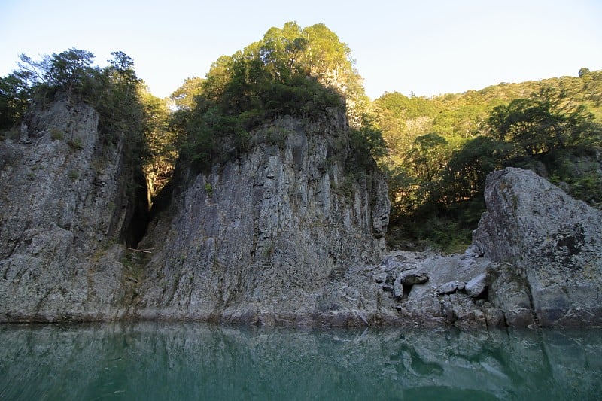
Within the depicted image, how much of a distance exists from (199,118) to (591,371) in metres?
26.7

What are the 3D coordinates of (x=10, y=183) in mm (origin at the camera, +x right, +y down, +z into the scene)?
(-16115, -920, 19328)

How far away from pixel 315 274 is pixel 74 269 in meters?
12.9

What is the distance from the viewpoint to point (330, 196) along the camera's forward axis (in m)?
23.4

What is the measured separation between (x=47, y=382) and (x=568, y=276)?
50.7 ft

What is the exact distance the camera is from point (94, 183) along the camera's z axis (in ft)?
72.4

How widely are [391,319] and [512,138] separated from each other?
19.8 m

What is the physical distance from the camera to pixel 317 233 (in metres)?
21.1

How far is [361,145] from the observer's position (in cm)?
2723

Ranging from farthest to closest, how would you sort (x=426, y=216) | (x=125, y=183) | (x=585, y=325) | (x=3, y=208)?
(x=426, y=216) > (x=125, y=183) > (x=3, y=208) > (x=585, y=325)

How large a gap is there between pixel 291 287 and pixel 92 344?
9.23 metres

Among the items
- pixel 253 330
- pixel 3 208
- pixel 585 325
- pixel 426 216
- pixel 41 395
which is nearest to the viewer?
pixel 41 395

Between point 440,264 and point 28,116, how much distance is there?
85.9 ft

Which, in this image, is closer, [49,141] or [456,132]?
[49,141]

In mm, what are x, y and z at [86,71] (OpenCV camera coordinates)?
(-14517, -8777, 23594)

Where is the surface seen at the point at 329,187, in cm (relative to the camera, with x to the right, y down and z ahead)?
(192, -87, 2362)

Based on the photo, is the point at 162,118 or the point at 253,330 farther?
the point at 162,118

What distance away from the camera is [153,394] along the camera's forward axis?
599cm

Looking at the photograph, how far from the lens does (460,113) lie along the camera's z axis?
139 ft

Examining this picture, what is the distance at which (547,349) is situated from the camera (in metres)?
8.84

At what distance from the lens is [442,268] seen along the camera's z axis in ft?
54.2

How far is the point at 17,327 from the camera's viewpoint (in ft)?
48.1

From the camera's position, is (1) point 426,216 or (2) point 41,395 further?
(1) point 426,216
